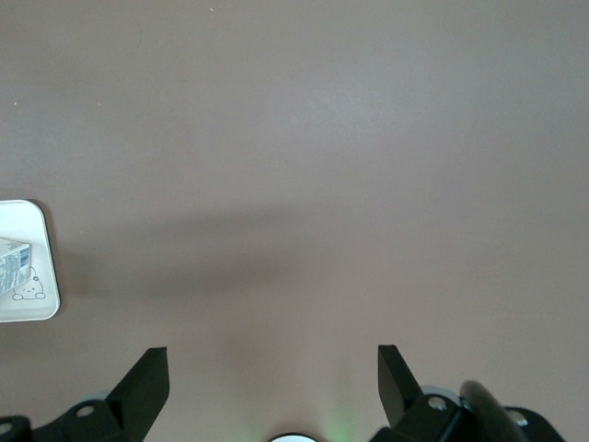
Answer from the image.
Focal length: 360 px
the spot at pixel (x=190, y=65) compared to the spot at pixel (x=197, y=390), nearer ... the spot at pixel (x=190, y=65)
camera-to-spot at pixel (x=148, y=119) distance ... 587mm
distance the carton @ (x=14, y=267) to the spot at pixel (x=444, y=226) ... 733mm
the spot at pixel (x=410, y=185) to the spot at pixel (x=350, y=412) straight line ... 450mm
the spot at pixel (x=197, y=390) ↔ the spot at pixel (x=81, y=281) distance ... 296mm
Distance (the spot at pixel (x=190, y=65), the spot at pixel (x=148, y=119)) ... 112mm
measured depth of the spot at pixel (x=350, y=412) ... 688mm
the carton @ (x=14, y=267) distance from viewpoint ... 589mm
